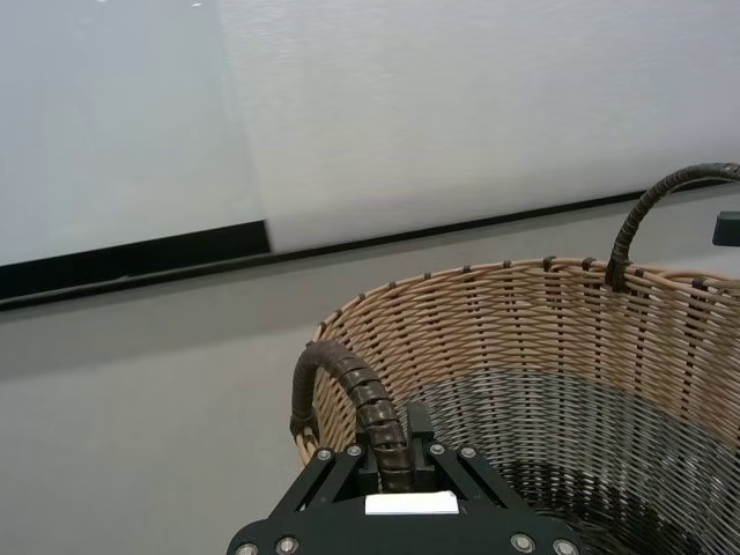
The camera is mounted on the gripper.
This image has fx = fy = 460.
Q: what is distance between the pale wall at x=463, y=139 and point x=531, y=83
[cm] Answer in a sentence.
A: They're about 12.8 cm apart.
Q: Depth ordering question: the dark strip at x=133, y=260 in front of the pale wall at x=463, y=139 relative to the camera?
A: yes
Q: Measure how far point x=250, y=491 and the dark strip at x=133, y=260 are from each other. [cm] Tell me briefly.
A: Looks like 37.5 cm.
